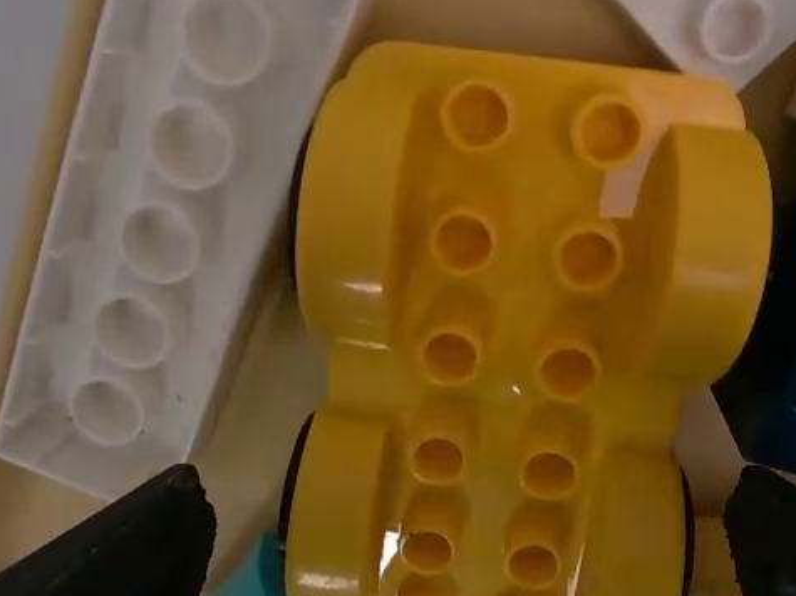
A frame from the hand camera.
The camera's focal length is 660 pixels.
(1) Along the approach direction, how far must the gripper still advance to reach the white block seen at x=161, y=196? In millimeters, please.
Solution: About 28 millimeters.
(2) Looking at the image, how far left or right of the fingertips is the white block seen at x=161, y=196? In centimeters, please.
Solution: Close to 4.8 centimeters left.
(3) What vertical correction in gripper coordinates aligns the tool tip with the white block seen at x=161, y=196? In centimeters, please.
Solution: Go 3.7 centimeters up.
